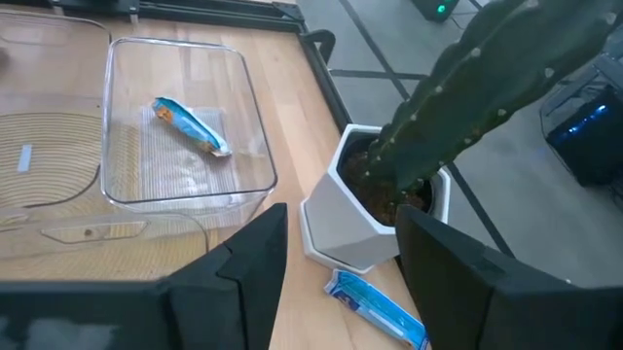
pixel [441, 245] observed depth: 76 mm
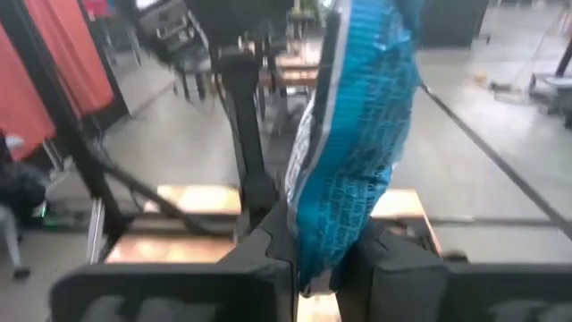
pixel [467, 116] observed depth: 3097 mm
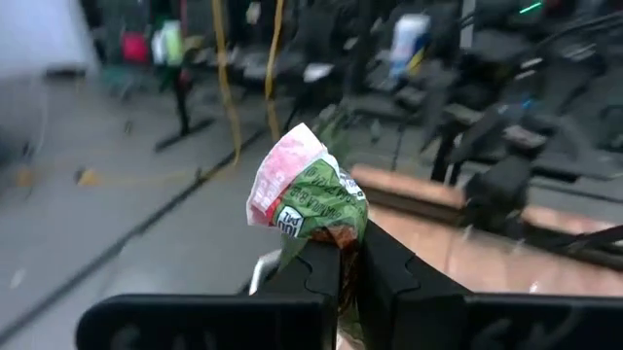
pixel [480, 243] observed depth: 699 mm
